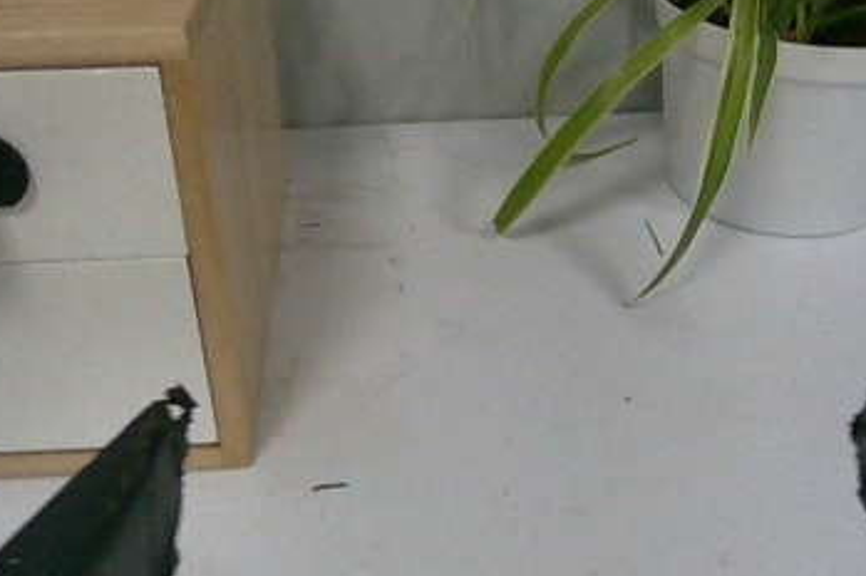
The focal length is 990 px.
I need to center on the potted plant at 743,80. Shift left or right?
Right, no doubt.
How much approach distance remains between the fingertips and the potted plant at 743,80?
380 mm forward.
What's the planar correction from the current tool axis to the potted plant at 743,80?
It's 162 mm right and 130 mm down in the gripper's frame.
